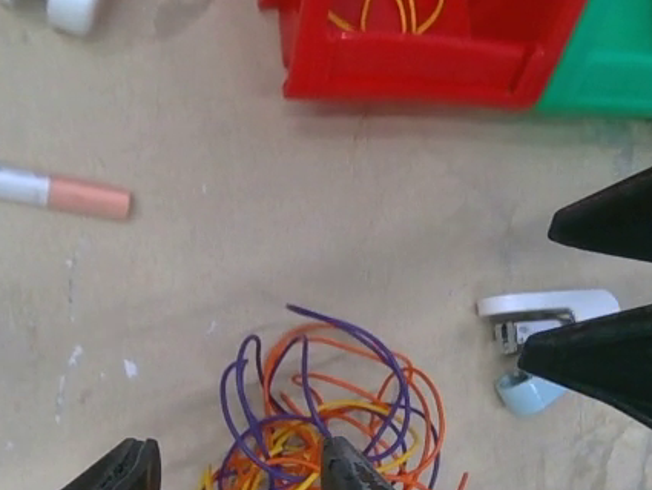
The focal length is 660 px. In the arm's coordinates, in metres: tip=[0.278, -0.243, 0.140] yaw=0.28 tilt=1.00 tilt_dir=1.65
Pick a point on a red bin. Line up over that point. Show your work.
Red bin: at (382, 54)
Where the gripper would land: (159, 444)
Gap right in the image ~ 0.077 m
Gap up in the image ~ 0.156 m
Image right, in the arm's axes = (cos(yaw), sin(yaw)) = (cos(0.28), sin(0.28)) = (0.961, 0.276)
Image up, in the arm's axes = (-sin(yaw), cos(yaw)) = (-0.276, 0.961)
Move = gap right * image right + gap up * image up = 0.077 * (0.961, 0.276) + 0.156 * (-0.276, 0.961) = (0.031, 0.171) m
Goal = tip + move = (0.278, -0.243) + (0.031, 0.171) = (0.309, -0.072) m
Distance to move = sqrt(0.031**2 + 0.171**2) = 0.174 m
Already lined up (within 0.02 m)? 0.174 >= 0.02, so no
